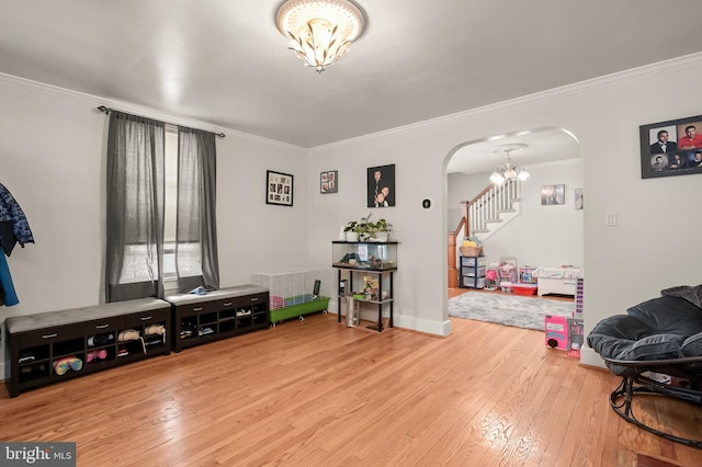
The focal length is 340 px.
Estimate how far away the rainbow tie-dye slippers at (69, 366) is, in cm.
283.6
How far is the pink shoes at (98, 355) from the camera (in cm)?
302.2
